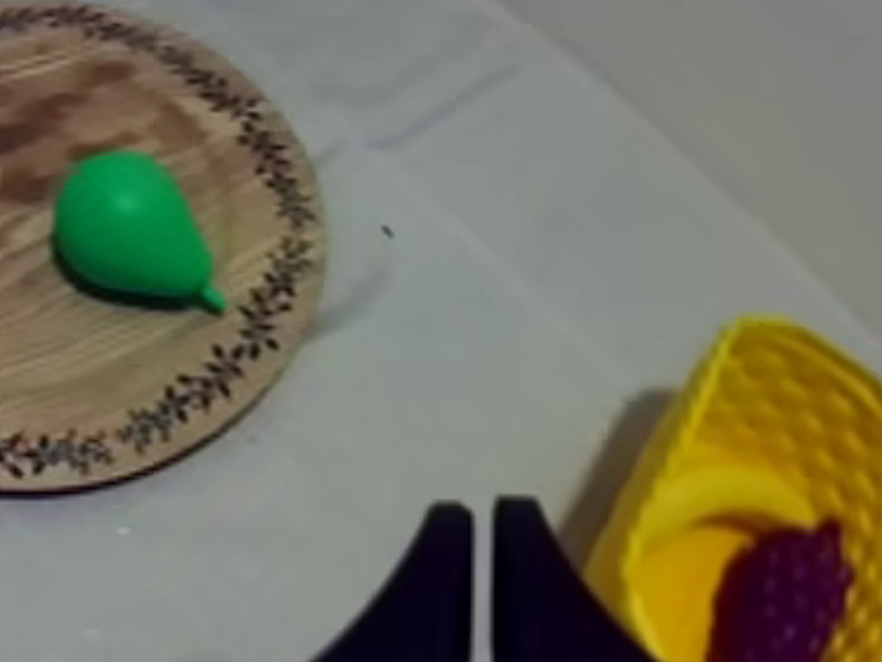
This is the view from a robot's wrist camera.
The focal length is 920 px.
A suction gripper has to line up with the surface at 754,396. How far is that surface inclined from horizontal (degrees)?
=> 81°
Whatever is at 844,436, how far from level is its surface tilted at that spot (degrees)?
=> 83°
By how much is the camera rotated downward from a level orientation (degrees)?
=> 52°
